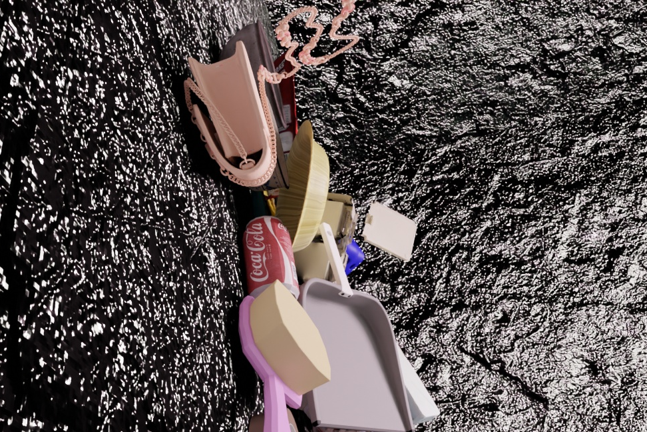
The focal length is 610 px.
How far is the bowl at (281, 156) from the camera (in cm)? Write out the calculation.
Endpoints: (278, 95), (257, 191)
Physical span ≈ 11.7 cm
Span in the image = sqrt((278 - 257)^2 + (191 - 95)^2) = 98 px
Depth = focal length * physical span / span in the image = 610 * 11.7 / 98 = 72.8 cm
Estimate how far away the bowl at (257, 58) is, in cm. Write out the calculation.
Endpoints: (220, 53), (284, 127)
Physical span ≈ 13.2 cm
Span in the image = sqrt((284 - 220)^2 + (127 - 53)^2) = 98 px
Depth = focal length * physical span / span in the image = 610 * 13.2 / 98 = 82.2 cm
